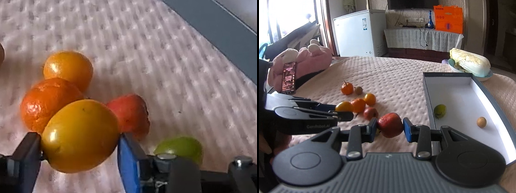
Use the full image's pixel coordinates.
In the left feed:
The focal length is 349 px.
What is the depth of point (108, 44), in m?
0.300
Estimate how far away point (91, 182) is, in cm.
19.5
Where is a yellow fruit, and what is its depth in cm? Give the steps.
Position in the image: (80, 134)
Opposite edges: (46, 159), (114, 114)
Apparent size = sqrt((114 - 46)^2 + (159 - 114)^2) = 82 px
True size: about 3.6 cm
Depth = focal length * true size / apparent size = 349 * 3.6 / 82 = 15.3 cm
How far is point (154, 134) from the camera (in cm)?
22.5
